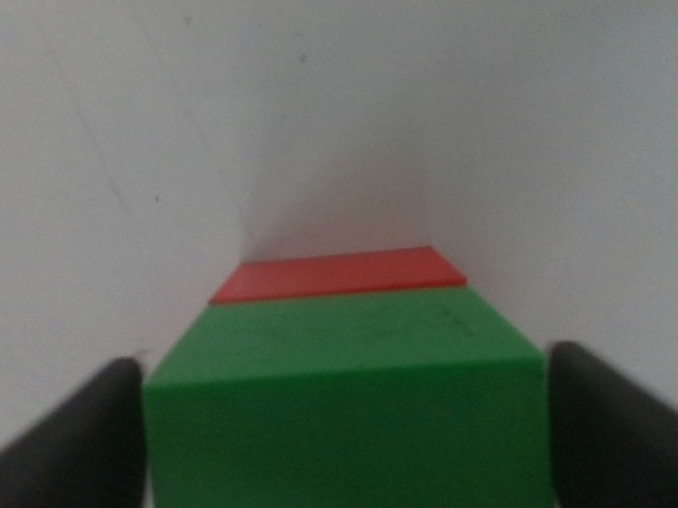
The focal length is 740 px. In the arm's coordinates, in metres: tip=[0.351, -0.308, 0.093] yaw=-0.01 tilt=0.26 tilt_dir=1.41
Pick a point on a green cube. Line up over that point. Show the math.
Green cube: at (348, 401)
Where the gripper would land: (347, 407)
Offset right in the picture ~ -0.001 m
Offset up in the picture ~ 0.008 m
Picture right, in the arm's axes = (cos(yaw), sin(yaw)) = (cos(-0.01), sin(-0.01)) = (1.000, -0.010)
Picture up, in the arm's axes = (-sin(yaw), cos(yaw)) = (0.010, 1.000)
Move = offset right * picture right + offset up * picture up = -0.001 * (1.000, -0.010) + 0.008 * (0.010, 1.000) = (-0.001, 0.008) m
Target = tip + move = (0.351, -0.308) + (-0.001, 0.008) = (0.350, -0.300) m
Distance to move = sqrt((-0.001)**2 + 0.008**2) = 0.008 m
Lined up before moving (within 0.02 m)? 0.008 < 0.02, so yes
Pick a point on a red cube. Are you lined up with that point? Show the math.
Red cube: at (337, 273)
Where the gripper would land: (347, 407)
Offset right in the picture ~ 0.002 m
Offset up in the picture ~ 0.011 m
Picture right, in the arm's axes = (cos(yaw), sin(yaw)) = (cos(-0.01), sin(-0.01)) = (1.000, -0.010)
Picture up, in the arm's axes = (-sin(yaw), cos(yaw)) = (0.010, 1.000)
Move = offset right * picture right + offset up * picture up = 0.002 * (1.000, -0.010) + 0.011 * (0.010, 1.000) = (0.002, 0.011) m
Target = tip + move = (0.351, -0.308) + (0.002, 0.011) = (0.353, -0.297) m
Distance to move = sqrt(0.002**2 + 0.011**2) = 0.011 m
Lined up (within 0.02 m)? 0.011 < 0.02, so yes
